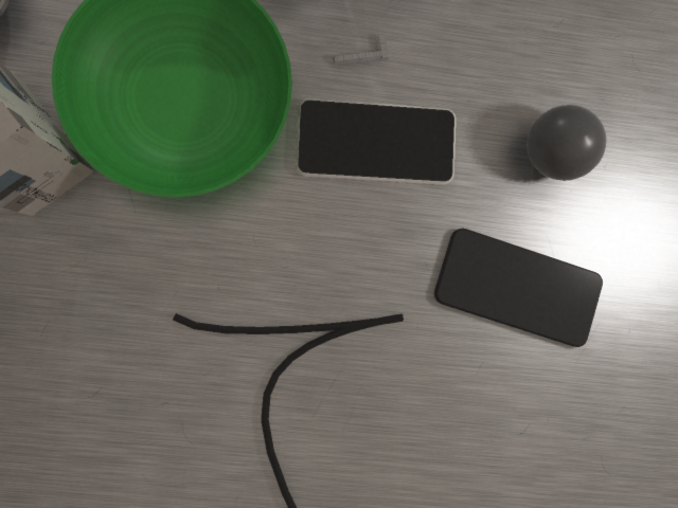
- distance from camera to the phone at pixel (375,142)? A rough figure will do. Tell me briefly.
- The camera is separated from the phone at pixel (375,142) by 22 inches.
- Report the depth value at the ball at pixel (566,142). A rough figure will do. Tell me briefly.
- The ball at pixel (566,142) has a depth from the camera of 20 inches.
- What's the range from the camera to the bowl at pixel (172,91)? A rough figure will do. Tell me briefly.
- From the viewpoint of this photo, the bowl at pixel (172,91) is 22 inches away.
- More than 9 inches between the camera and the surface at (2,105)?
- Yes
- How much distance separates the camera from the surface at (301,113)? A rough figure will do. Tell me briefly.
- From the lens, the surface at (301,113) is about 22 inches away.
